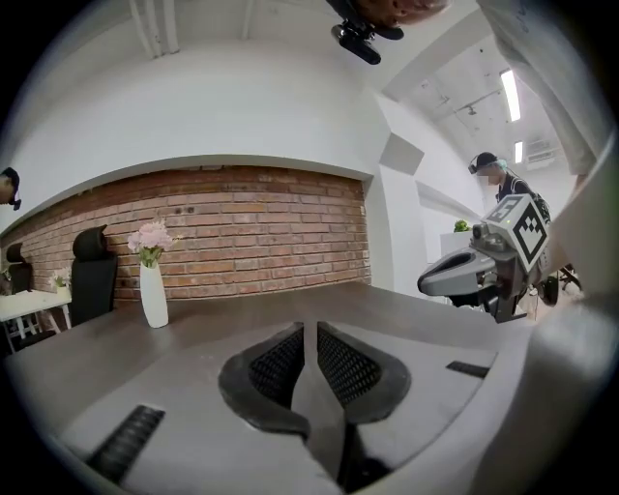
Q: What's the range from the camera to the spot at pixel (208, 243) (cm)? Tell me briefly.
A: The spot at pixel (208, 243) lies at roughly 64.6 centimeters from the camera.
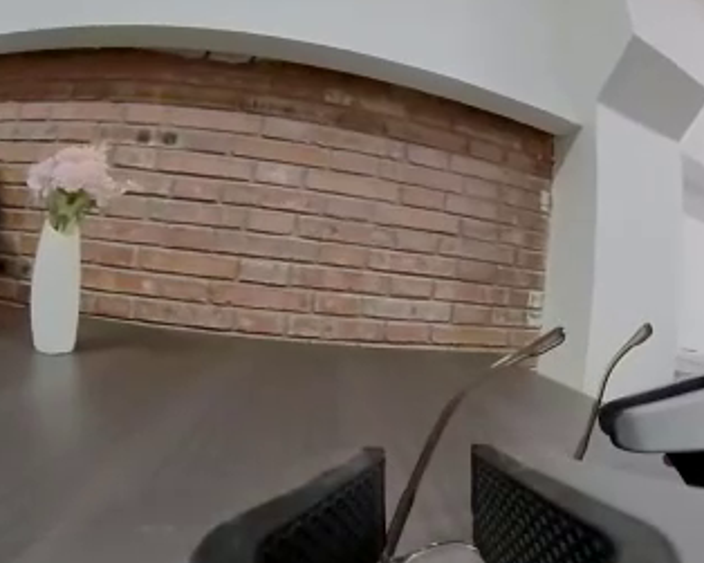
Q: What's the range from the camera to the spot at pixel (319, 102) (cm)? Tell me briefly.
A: The spot at pixel (319, 102) lies at roughly 83.6 centimeters from the camera.
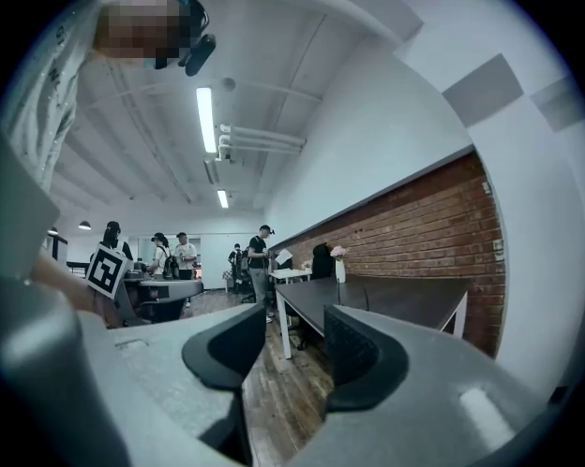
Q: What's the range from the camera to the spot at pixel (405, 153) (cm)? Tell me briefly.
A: The spot at pixel (405, 153) lies at roughly 72.8 centimeters from the camera.
